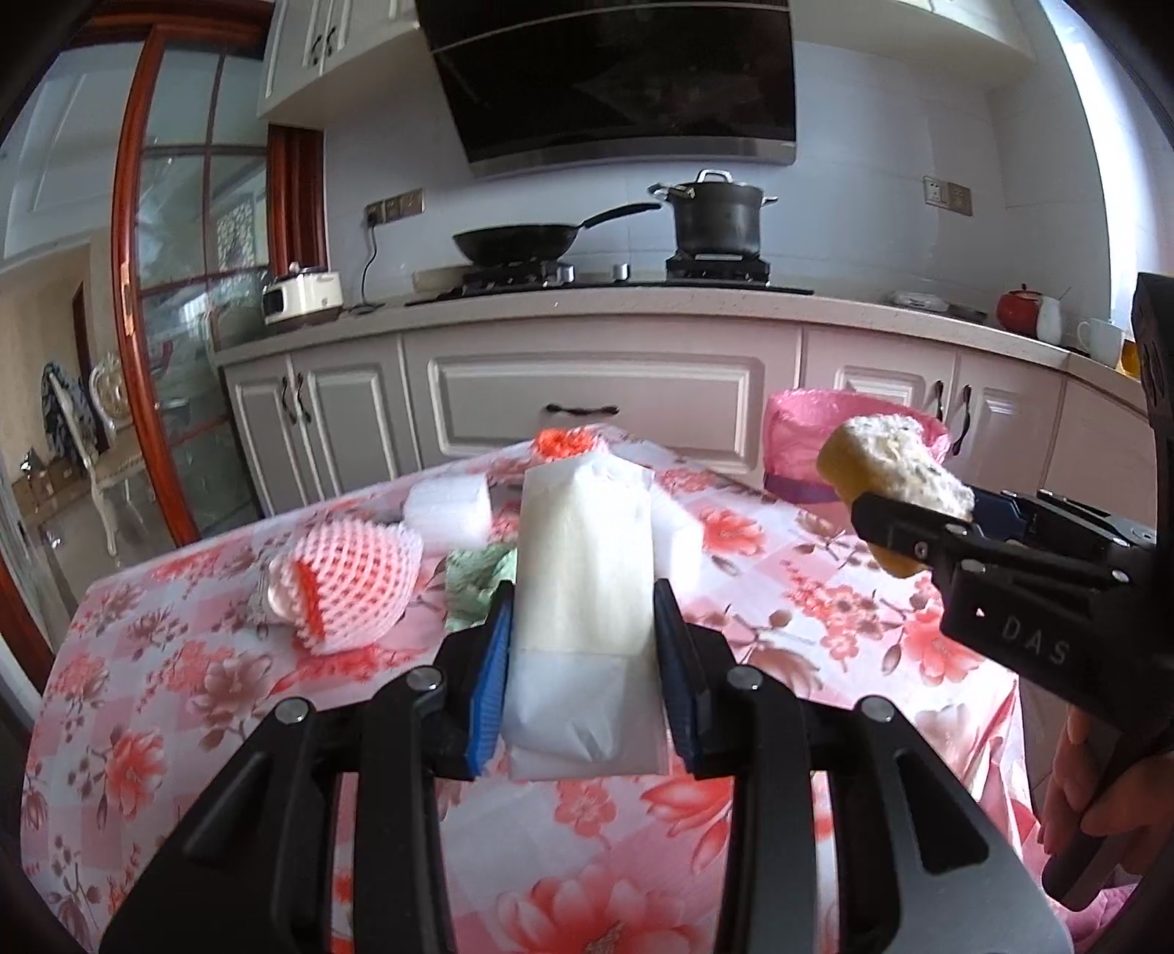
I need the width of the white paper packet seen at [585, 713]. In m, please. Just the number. 0.035
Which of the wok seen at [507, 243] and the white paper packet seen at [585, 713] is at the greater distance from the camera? wok
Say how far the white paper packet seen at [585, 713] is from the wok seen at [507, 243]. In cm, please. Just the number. 99.7
